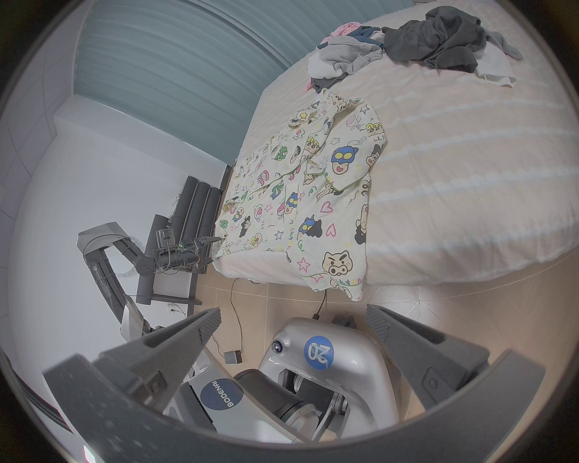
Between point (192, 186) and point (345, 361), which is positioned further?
point (192, 186)

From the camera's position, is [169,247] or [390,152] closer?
[390,152]

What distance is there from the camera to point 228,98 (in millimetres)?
1313

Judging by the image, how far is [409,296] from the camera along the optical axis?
1.479 feet

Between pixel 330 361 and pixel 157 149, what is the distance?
2583 millimetres

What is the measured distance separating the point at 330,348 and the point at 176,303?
6.954 feet

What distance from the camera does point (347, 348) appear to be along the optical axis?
32.5cm

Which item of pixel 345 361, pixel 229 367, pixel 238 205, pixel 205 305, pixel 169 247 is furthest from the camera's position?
pixel 205 305

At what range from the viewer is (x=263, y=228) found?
15.21 inches

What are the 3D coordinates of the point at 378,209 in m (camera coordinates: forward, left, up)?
(0.214, -0.135, 0.034)

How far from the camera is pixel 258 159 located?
556 mm

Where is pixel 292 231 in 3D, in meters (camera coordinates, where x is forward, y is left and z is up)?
(0.313, -0.007, 0.000)

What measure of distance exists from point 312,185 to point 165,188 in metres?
2.129

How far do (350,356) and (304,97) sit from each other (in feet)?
2.827

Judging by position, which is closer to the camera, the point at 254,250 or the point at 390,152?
the point at 390,152

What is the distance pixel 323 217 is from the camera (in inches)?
10.34

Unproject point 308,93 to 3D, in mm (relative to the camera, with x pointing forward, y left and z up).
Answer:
(483, -75, 541)

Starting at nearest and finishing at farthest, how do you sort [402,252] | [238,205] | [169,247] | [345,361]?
[402,252] → [345,361] → [169,247] → [238,205]

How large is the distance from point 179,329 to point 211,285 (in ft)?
5.927

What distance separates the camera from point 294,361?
15.45 inches

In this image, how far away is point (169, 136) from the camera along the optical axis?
1606mm

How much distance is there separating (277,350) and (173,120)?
248.9 cm

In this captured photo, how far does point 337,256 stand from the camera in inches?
9.76
